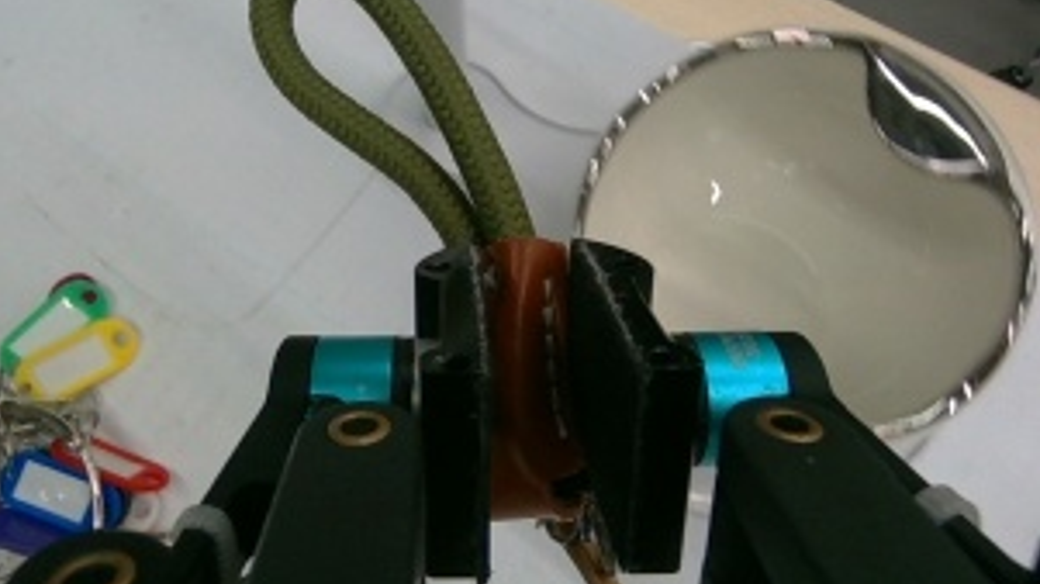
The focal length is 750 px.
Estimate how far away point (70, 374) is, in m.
0.30
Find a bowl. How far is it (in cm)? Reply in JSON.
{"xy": [824, 264], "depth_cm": 28.3}
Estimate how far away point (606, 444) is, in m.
0.09
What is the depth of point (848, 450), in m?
0.07
